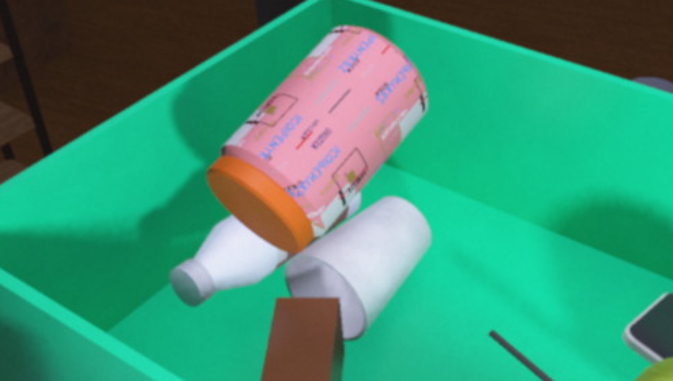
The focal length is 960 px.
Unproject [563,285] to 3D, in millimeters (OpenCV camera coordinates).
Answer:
(185, 78, 770)

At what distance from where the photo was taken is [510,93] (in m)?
0.769

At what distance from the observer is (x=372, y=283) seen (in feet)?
2.316

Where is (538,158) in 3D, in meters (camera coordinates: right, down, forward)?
(0.169, -0.027, 0.787)

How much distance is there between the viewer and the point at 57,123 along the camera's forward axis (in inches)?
101.60

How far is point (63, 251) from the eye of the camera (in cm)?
70.5

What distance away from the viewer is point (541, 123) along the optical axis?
76.5cm

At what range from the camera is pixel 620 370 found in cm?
69.6

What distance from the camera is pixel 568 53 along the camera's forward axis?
2.686 meters

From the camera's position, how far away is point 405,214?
753mm

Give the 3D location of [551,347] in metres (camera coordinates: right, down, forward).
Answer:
(0.163, 0.120, 0.719)

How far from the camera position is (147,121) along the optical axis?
0.725 m
